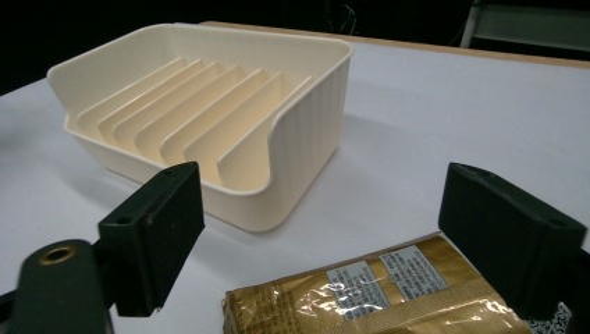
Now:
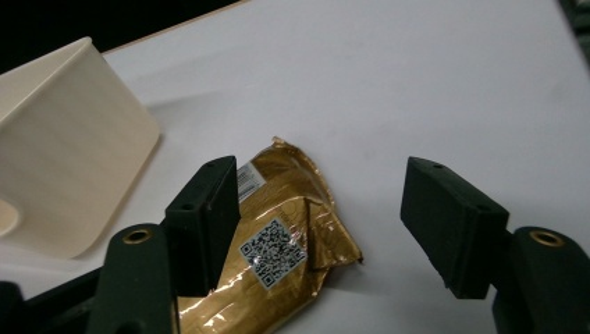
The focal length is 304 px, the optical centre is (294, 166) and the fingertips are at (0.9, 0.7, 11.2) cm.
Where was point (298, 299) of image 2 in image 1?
out of view
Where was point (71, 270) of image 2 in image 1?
[248, 243]
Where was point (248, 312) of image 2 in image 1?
out of view
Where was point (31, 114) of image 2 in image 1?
[310, 96]
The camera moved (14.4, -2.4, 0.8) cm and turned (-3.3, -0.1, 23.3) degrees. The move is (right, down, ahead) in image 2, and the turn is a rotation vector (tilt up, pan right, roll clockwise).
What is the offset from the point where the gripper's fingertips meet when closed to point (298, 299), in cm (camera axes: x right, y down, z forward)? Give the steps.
In image 1: out of view, so can't triangulate
Depth: about 12.9 cm
Right of the camera = (x - centre x) * depth / focal length = (298 - 294) * 12.9 / 304 = 0.2 cm
Down from the camera = (y - centre y) * depth / focal length = (299 - 166) * 12.9 / 304 = 5.6 cm
From the fingertips = (right, down, depth) - fingertips = (0.2, 5.6, 12.9) - (0.9, 0.7, 11.2) = (-0.7, 4.9, 1.7) cm
Would closing now pinch that exact spot? no
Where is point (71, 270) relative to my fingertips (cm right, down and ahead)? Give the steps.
In image 1: (248, 243)
Lens distortion: small
Without the rotation = (248, 243) rotated by (3.3, 0.1, -23.3) degrees = (279, 237)
Disparity in x = 279 - 71 = 208 px
Pixels from centre = 279 - 294 = -15 px
Depth = (focal length * move right - pixels from centre * move ahead) / disparity = (304 * 14.4 - (-15) * 0.8) / 208 = (4377.6 - (-12)) / 208 = 4389.6 / 208 = 21.1 cm
Right of the camera: about -15.7 cm
Down from the camera: about 7.3 cm
From the fingertips = (right, down, depth) - fingertips = (-15.7, 7.3, 21.1) - (0.9, 0.7, 11.2) = (-16.6, 6.6, 9.9) cm
Would closing now pinch that exact spot? no
